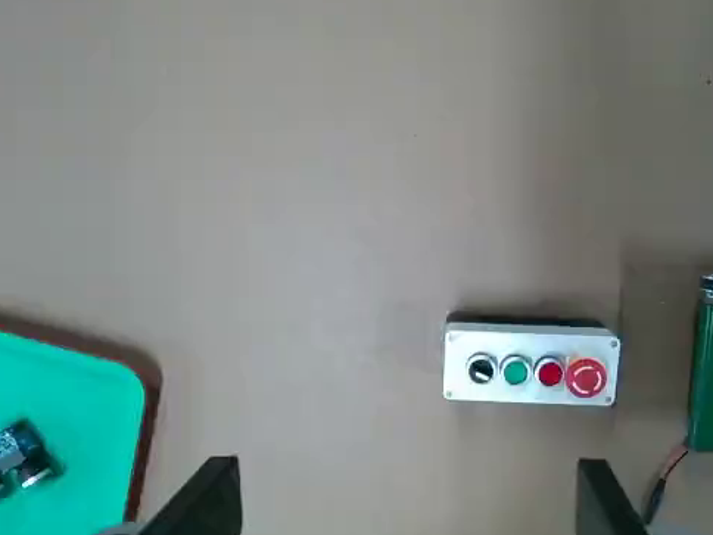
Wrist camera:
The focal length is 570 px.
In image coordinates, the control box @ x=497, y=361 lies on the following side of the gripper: right.
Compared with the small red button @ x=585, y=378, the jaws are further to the left in the image.
